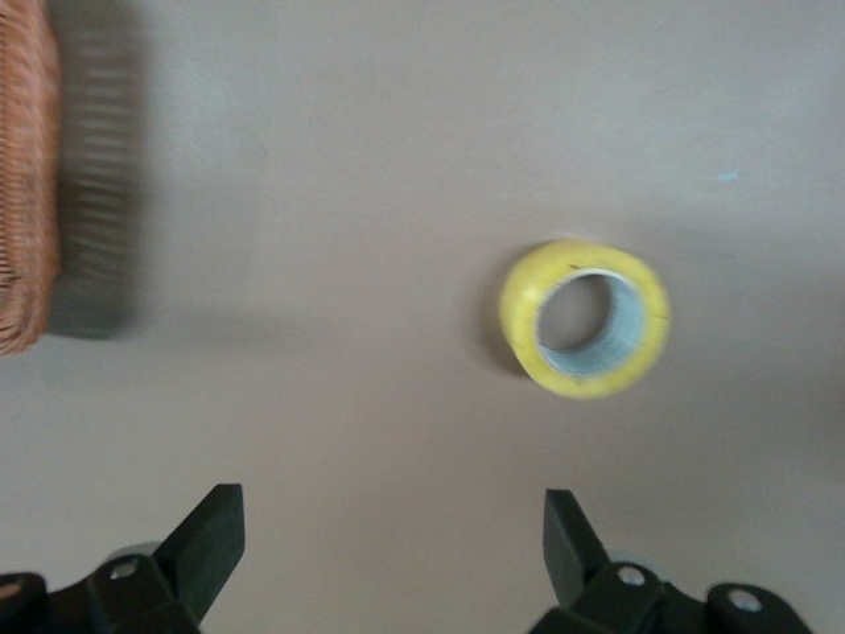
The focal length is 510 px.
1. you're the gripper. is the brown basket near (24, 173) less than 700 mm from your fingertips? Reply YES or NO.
YES
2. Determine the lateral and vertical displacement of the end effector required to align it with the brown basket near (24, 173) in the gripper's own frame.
left: 222 mm, up: 136 mm
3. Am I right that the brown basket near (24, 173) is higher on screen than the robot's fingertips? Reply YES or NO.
YES
